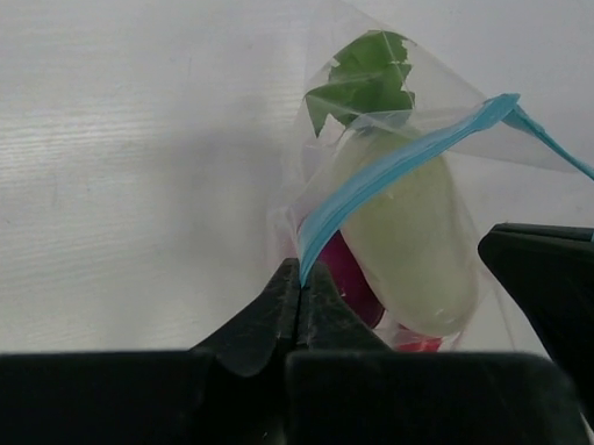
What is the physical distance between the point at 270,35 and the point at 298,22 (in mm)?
21

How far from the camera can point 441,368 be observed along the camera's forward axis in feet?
0.108

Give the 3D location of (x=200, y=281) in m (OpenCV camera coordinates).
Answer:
(-0.062, 0.039, 0.300)

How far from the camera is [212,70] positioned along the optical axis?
286 millimetres

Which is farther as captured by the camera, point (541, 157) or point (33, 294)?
point (541, 157)

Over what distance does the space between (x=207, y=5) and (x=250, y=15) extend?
0.088 ft

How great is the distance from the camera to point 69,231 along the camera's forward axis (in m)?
0.277

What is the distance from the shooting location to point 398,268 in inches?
8.35

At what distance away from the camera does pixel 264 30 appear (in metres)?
0.291

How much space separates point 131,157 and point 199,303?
0.102 meters

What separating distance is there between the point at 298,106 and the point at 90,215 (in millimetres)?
146

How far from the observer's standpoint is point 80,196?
0.905ft

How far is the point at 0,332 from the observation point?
10.79 inches

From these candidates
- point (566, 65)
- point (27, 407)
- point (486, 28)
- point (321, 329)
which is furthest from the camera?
point (566, 65)

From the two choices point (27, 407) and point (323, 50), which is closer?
point (27, 407)

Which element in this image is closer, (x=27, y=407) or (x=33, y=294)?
(x=27, y=407)

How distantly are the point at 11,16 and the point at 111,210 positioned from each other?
11.8 cm

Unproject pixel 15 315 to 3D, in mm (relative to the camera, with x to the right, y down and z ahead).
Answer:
(-165, 55, 275)

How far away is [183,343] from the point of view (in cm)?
30.2

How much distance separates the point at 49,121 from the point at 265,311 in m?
0.230

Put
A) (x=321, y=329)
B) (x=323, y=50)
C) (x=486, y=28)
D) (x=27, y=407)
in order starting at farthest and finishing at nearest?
(x=486, y=28), (x=323, y=50), (x=321, y=329), (x=27, y=407)

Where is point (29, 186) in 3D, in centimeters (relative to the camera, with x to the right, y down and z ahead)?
(-15.4, -2.1, 26.9)

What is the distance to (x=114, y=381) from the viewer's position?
1.33 inches
